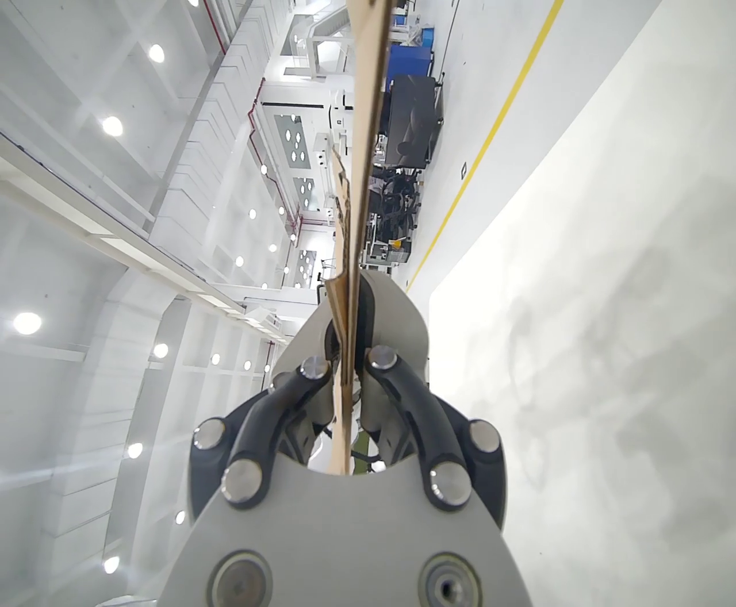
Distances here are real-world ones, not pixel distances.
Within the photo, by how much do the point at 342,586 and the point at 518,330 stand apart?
35.6cm

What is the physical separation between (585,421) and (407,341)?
0.778ft

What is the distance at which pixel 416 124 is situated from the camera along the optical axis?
3079mm

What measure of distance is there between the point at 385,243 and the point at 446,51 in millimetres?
2566

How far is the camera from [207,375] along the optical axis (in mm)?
5877

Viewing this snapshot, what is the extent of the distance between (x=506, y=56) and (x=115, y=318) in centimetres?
553.1

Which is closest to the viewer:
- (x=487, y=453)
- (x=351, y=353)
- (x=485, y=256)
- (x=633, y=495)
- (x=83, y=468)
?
(x=487, y=453)

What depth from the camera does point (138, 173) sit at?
4.283 meters

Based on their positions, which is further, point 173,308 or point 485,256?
point 173,308

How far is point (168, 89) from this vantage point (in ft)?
14.695

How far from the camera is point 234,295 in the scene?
6147mm

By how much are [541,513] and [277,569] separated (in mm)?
344

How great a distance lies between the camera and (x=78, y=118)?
3.255m

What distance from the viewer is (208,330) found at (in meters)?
5.894

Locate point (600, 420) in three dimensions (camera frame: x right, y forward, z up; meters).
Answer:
(0.197, 0.205, -0.106)

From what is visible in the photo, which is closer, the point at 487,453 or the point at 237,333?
the point at 487,453

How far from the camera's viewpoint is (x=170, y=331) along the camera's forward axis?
16.677ft

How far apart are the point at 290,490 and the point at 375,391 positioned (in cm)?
3.6

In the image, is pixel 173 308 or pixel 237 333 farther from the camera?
pixel 237 333

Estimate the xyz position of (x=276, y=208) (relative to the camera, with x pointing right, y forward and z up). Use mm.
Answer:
(-2357, 7868, 2344)

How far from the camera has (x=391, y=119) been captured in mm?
2989

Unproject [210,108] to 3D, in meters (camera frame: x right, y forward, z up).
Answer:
(-2.844, 5.110, 3.514)

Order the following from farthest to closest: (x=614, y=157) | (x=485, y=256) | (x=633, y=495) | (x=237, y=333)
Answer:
1. (x=237, y=333)
2. (x=485, y=256)
3. (x=614, y=157)
4. (x=633, y=495)
